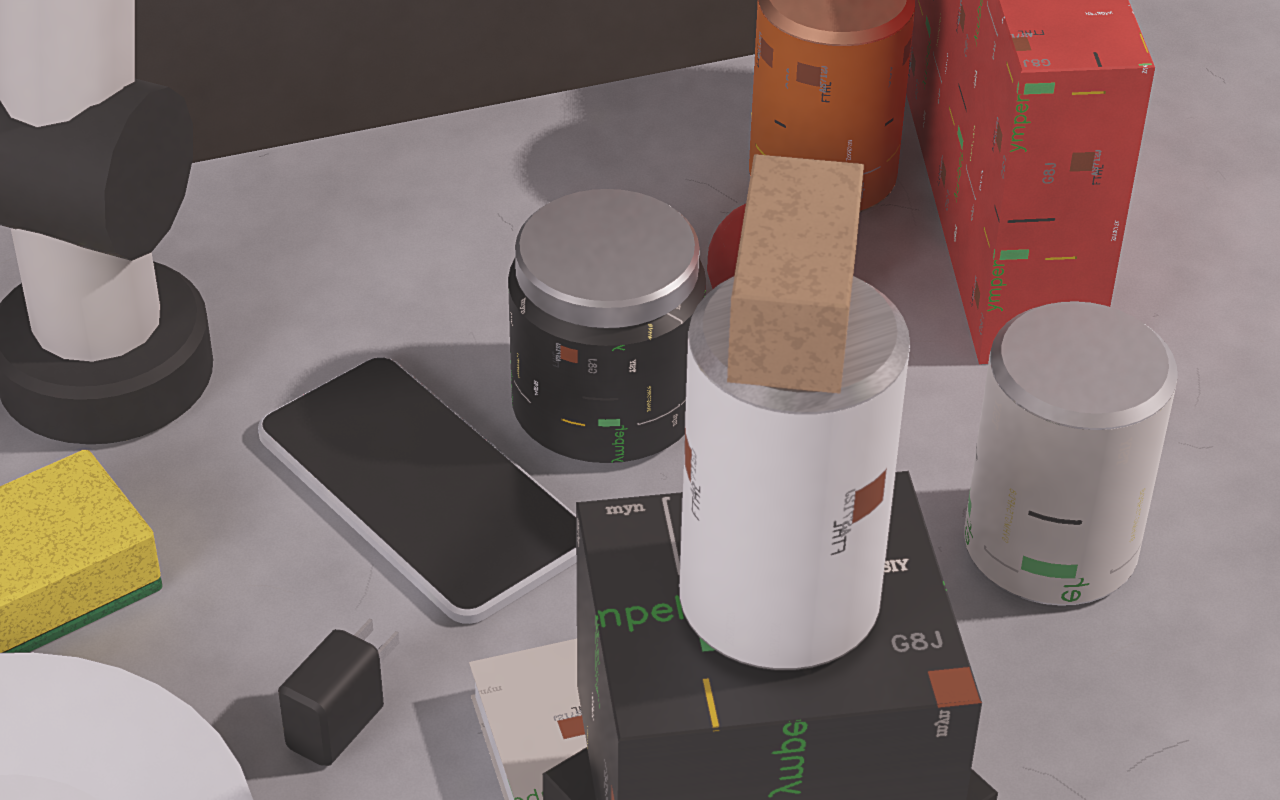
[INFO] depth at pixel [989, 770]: 97.7 centimeters
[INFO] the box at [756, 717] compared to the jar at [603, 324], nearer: the box
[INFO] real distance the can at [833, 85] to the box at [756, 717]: 45.2 centimeters
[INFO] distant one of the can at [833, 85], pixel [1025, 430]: the can at [833, 85]
